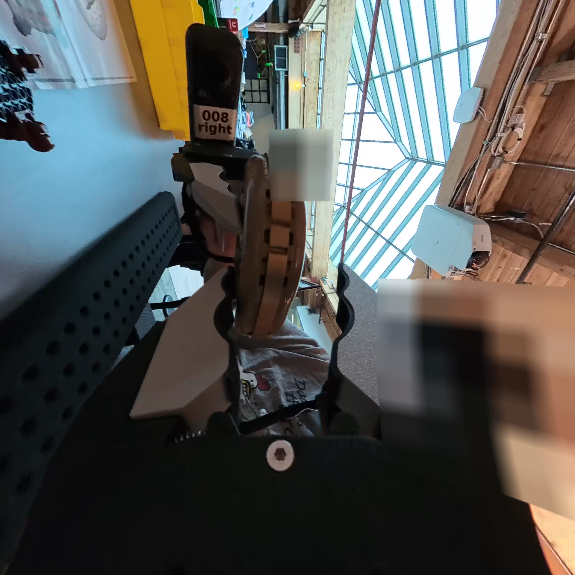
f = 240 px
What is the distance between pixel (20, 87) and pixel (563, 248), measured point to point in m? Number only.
3.140
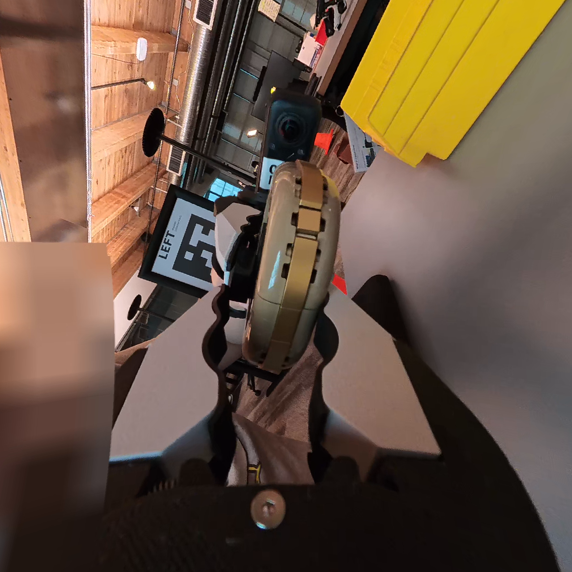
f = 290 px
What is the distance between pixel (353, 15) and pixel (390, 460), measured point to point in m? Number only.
1.580
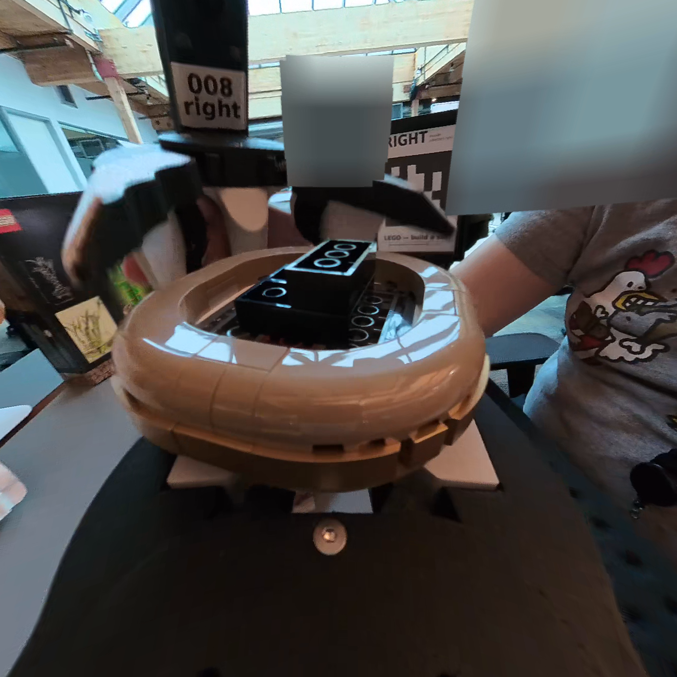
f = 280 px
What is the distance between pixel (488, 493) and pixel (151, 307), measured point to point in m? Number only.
0.088
